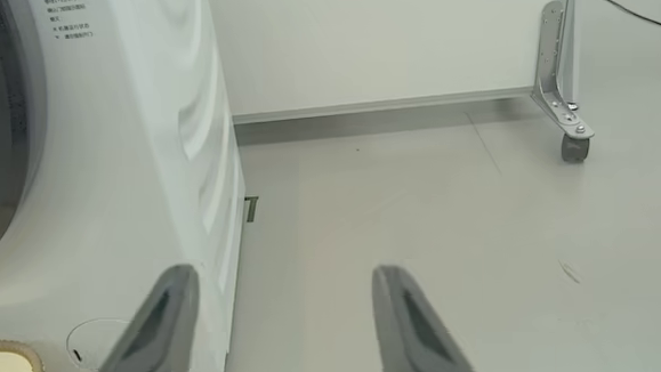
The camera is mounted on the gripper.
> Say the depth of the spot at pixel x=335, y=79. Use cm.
111.2 cm.
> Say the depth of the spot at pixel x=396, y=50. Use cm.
109.9 cm.
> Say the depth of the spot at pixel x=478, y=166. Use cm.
108.9 cm.
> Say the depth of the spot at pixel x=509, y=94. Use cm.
118.2 cm.
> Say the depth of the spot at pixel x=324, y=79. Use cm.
111.0 cm.
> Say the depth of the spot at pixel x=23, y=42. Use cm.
39.2 cm.
